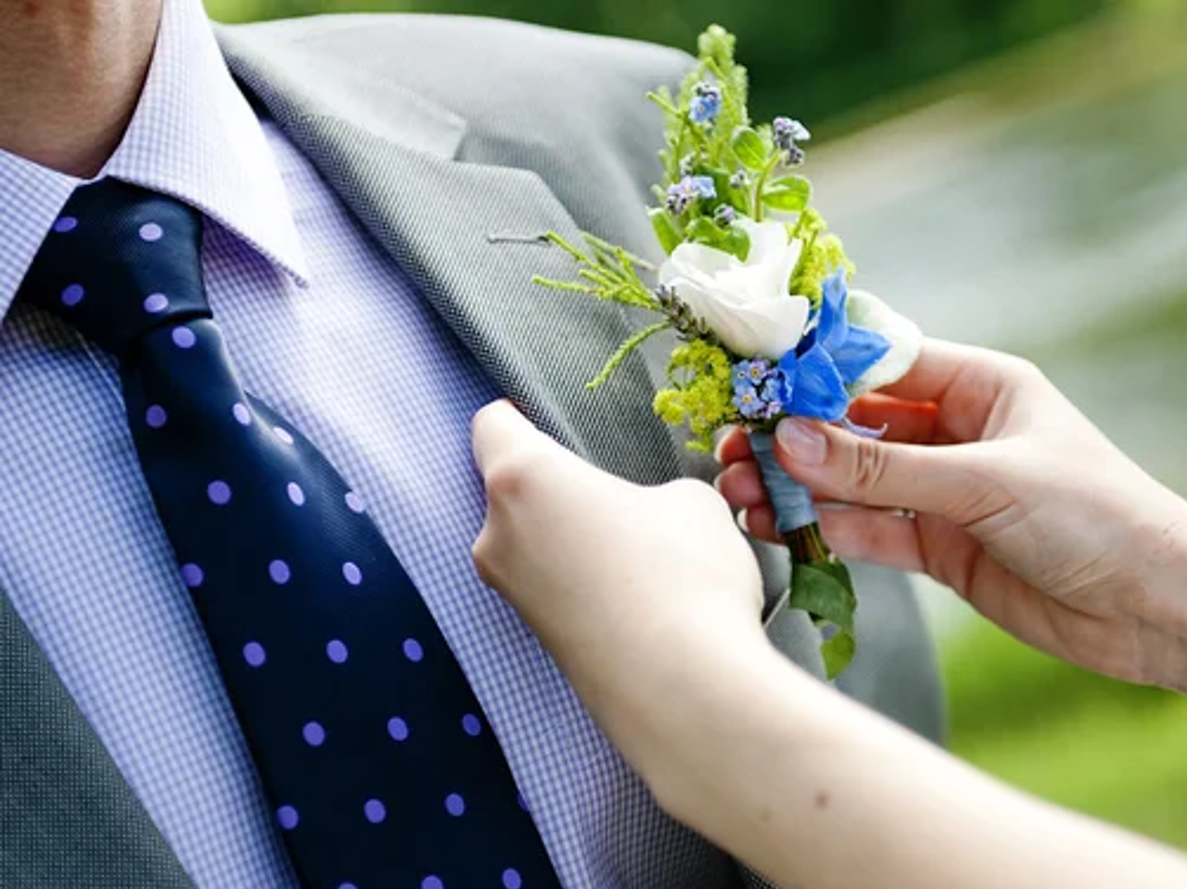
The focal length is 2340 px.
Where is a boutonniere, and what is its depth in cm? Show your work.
Pixel: (750, 306)
Edge pixels: (703, 36), (845, 665)
Apparent size = sqrt((845 - 703)**2 + (665 - 36)**2) = 645 px
Actual size ~ 15.2 cm
Depth = focal length * actual size / apparent size = 2340 * 15.2 / 645 = 55.1 cm
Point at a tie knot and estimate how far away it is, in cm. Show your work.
Pixel: (119, 263)
Edge pixels: (24, 280), (199, 254)
Apparent size = sqrt((199 - 24)**2 + (280 - 254)**2) = 177 px
Actual size ~ 4.1 cm
Depth = focal length * actual size / apparent size = 2340 * 4.1 / 177 = 54.2 cm
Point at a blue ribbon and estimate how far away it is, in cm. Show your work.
Pixel: (783, 488)
Edge pixels: (755, 433), (802, 526)
Apparent size = sqrt((802 - 755)**2 + (526 - 433)**2) = 104 px
Actual size ~ 2.5 cm
Depth = focal length * actual size / apparent size = 2340 * 2.5 / 104 = 56.2 cm
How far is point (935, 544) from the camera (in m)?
0.642
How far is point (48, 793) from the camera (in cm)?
49.7
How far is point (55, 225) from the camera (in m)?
0.542
